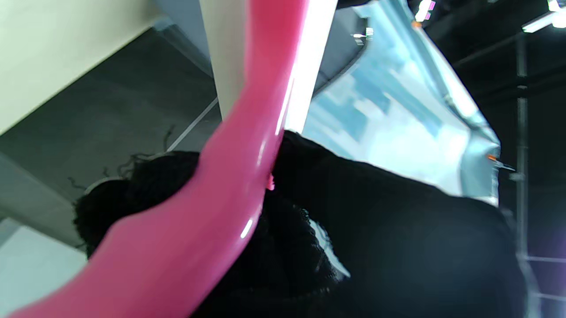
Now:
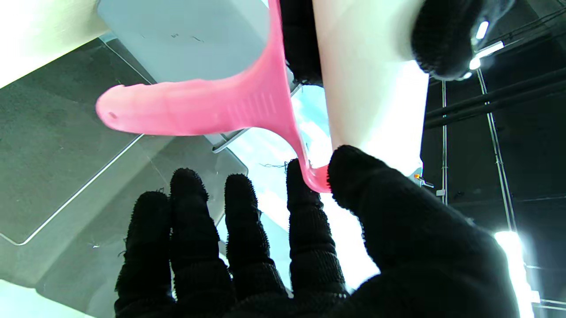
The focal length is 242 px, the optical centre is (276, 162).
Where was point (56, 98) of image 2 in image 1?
[121, 88]
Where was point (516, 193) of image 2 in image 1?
out of view
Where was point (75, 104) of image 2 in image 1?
[137, 92]
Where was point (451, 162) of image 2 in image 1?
[530, 141]
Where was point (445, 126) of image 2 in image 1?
[521, 98]
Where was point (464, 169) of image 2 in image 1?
[547, 149]
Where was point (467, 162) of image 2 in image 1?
[552, 140]
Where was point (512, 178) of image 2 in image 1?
out of view
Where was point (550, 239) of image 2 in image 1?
out of view
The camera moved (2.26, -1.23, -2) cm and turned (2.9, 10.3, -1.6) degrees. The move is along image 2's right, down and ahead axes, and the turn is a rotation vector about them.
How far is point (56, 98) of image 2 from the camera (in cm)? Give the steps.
Same point in image 1: (121, 88)
Lens distortion: small
Corrected for the turn = (121, 88) rotated by (-2.9, -10.3, 1.6) degrees = (57, 86)
Parallax in y = 86 - 98 = -12 px
Pixels from centre = 86 - 162 = -76 px
Depth = (focal length * move down - pixels from centre * move ahead) / parallax = (242 * (-1.23) - (-76) * (-2)) / (-12) = (-297.66 - 152) / (-12) = -449.66 / (-12) = 37.5 cm
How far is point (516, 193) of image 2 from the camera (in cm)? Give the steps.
Same point in image 1: out of view, so can't triangulate
Depth by eye: about 218.1 cm
